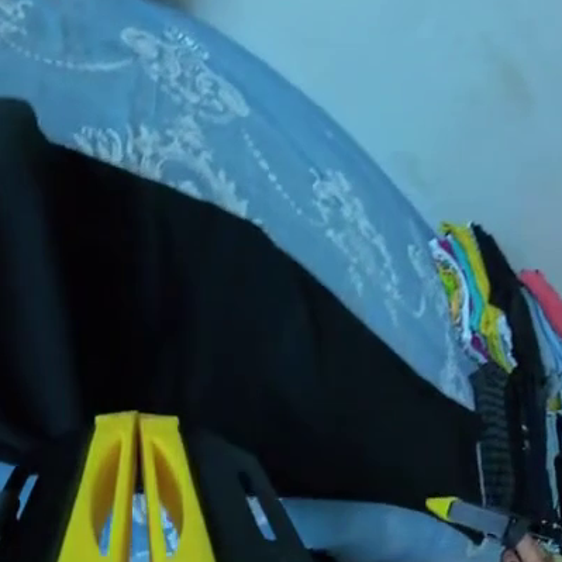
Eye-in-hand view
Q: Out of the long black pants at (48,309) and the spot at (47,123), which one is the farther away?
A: The spot at (47,123), it's more distant.
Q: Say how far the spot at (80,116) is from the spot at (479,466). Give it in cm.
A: About 123.8 cm, straight-line.
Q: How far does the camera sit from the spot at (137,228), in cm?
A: Close to 39.4 cm.
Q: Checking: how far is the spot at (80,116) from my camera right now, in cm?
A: Looks like 48.1 cm.
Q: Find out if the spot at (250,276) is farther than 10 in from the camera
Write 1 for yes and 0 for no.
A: 1
